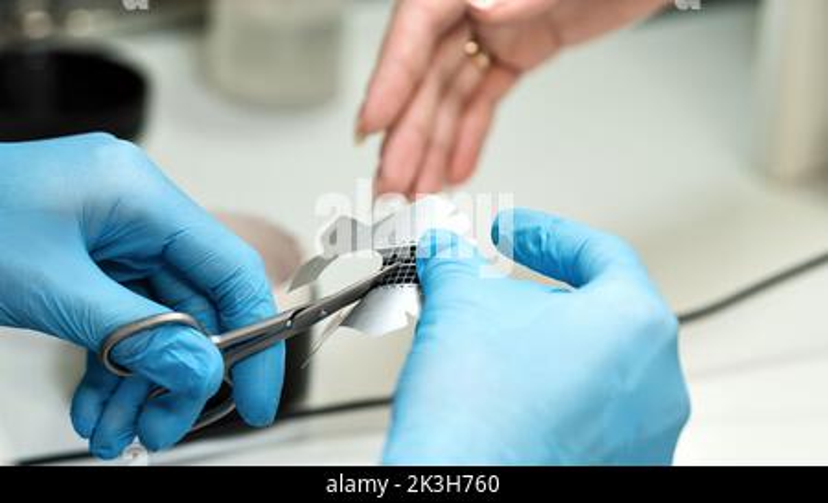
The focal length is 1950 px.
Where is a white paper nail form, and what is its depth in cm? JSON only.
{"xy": [378, 238], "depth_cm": 64.6}
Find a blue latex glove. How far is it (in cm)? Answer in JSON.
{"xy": [540, 354], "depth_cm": 58.7}
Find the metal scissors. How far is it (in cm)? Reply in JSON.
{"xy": [251, 336], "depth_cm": 62.8}
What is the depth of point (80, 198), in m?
0.63
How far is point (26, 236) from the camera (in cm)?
61.9
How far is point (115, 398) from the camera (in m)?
0.65
